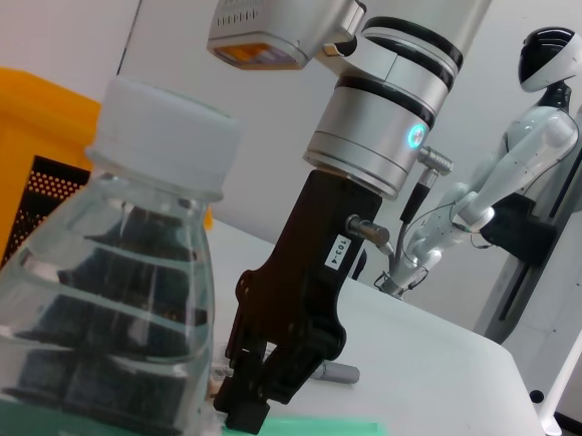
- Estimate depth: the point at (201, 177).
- approximately 13 cm
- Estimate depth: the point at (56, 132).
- approximately 39 cm
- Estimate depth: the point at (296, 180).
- approximately 81 cm
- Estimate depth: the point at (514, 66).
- approximately 247 cm
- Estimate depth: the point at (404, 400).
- approximately 48 cm
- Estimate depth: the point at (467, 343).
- approximately 69 cm
